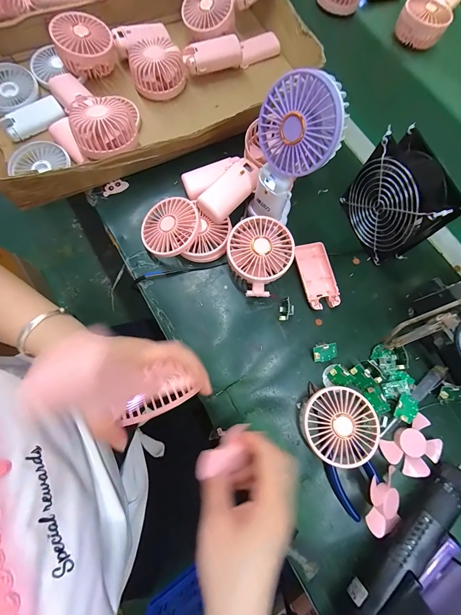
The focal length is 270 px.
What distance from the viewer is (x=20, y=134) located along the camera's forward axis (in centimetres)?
41.0

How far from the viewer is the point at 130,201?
419mm

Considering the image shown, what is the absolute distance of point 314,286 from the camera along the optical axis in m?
0.377

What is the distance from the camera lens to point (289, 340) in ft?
1.187

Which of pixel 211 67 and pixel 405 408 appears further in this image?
pixel 211 67

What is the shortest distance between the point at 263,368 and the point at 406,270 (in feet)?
0.835

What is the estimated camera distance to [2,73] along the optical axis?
429 millimetres

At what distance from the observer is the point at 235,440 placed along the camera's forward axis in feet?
0.867

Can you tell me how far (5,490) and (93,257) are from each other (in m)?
1.096

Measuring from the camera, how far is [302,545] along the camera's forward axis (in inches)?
11.85

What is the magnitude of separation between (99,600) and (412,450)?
34.1cm

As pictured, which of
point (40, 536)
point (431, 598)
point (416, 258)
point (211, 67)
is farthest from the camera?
point (211, 67)

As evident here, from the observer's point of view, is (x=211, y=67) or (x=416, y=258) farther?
(x=211, y=67)

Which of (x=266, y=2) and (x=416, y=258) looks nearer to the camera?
(x=416, y=258)

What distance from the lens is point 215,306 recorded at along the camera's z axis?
0.373m

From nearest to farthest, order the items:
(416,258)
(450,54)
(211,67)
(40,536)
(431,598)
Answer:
(40,536), (431,598), (416,258), (211,67), (450,54)

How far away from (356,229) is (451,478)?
1.058ft

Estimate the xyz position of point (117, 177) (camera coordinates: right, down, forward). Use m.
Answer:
(-0.170, -0.197, 0.405)

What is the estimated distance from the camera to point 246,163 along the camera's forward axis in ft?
1.210

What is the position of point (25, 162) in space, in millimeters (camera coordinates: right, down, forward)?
(-307, -218, 402)

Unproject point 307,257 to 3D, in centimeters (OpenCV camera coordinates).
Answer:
(11.1, -7.2, 38.9)

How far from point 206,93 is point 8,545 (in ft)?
2.000

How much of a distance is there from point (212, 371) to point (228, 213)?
8.52 inches
